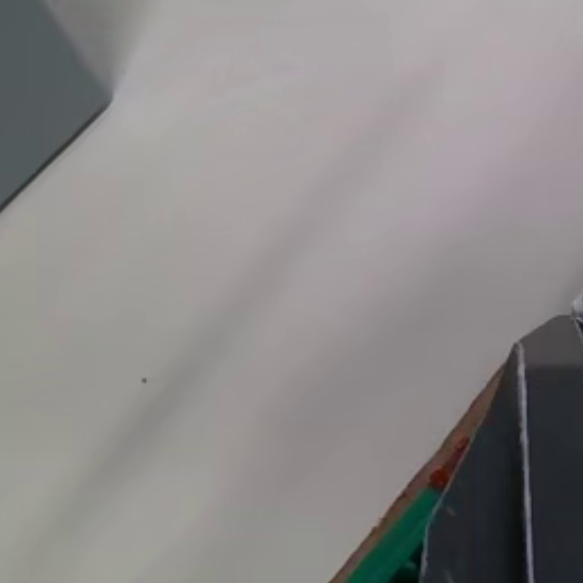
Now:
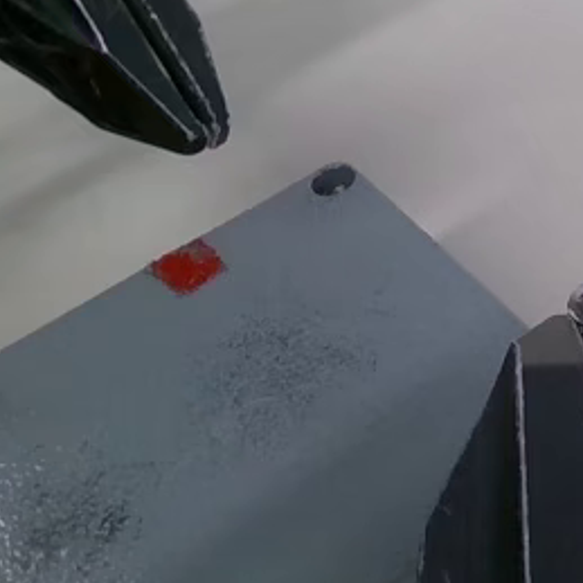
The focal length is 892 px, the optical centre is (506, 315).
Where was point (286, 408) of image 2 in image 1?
out of view
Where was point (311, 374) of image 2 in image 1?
out of view
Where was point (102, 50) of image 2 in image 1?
out of view
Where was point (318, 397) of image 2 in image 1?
out of view
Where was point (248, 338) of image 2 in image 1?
out of view
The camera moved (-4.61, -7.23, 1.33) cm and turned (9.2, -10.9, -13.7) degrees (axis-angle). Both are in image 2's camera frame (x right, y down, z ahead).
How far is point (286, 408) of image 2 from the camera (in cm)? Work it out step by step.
Same point in image 1: out of view, so can't triangulate
Depth by eye ≈ 11.9 cm
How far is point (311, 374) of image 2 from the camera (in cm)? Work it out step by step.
Same point in image 1: out of view, so can't triangulate
Depth by eye ≈ 12.3 cm
